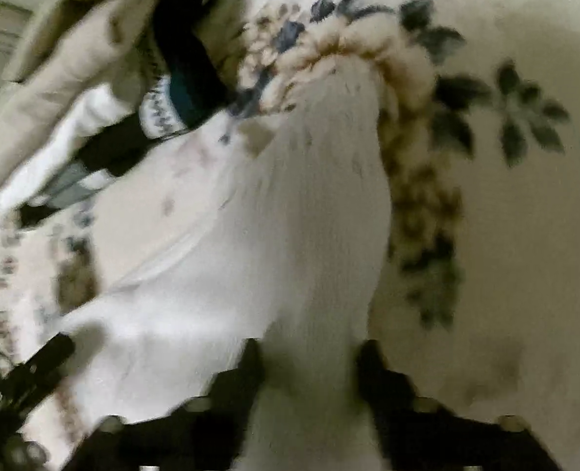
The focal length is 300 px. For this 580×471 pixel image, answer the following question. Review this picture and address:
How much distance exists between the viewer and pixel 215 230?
168 mm

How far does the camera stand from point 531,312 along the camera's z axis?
0.107 metres

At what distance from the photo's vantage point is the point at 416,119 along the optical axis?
0.444 ft

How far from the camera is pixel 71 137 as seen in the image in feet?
0.542

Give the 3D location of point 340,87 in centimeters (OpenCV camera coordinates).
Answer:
(2.6, -8.1, 15.0)

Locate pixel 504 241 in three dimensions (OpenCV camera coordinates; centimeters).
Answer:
(10.0, 0.0, 11.5)

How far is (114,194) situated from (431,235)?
23.2 centimetres

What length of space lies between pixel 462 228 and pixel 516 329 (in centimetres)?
5.7

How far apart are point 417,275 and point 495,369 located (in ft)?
0.208

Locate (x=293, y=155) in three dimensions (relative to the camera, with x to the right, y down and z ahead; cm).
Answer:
(0.1, -4.1, 14.9)

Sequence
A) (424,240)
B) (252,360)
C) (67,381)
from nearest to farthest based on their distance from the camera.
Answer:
(252,360)
(424,240)
(67,381)

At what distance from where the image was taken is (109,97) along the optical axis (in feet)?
0.498

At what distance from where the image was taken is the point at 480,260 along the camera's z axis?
4.71 inches

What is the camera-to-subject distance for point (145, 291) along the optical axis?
0.186 meters

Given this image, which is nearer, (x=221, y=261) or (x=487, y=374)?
(x=487, y=374)

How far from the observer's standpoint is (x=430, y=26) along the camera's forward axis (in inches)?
5.14

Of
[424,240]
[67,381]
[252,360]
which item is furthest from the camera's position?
[67,381]

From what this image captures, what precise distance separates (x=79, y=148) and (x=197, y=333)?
16.5 centimetres

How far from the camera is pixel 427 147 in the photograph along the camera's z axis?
133 mm

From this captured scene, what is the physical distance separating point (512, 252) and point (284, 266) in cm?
10.9

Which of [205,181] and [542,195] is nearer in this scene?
[542,195]

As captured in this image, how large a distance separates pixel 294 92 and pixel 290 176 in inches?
2.15

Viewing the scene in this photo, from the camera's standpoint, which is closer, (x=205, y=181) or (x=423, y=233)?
(x=423, y=233)
